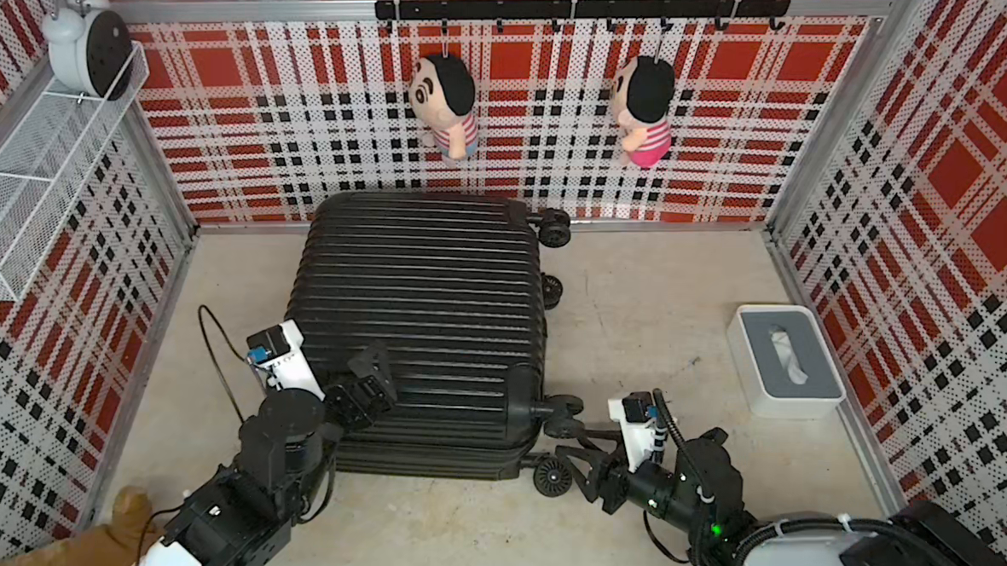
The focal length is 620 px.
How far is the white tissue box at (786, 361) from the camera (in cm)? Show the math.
Physical size: about 19.6 cm
Opposite edges: (766, 303), (806, 419)
Size in pixels = sqrt((806 - 766)^2 + (419 - 303)^2) = 123 px
Distance from the camera = focal length * physical size / size in pixels = 620 * 19.6 / 123 = 98.8 cm
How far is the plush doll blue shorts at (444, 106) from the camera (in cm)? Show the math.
Physical size: about 10.5 cm
Opposite edges: (411, 106), (477, 106)
Size in pixels = 477 - 411 = 66 px
Distance from the camera = focal length * physical size / size in pixels = 620 * 10.5 / 66 = 98.6 cm
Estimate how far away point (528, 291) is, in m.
0.868
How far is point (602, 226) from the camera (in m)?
1.305
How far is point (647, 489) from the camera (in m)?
0.754
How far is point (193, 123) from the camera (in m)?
1.096
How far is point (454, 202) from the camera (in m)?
0.993
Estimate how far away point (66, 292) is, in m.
0.909
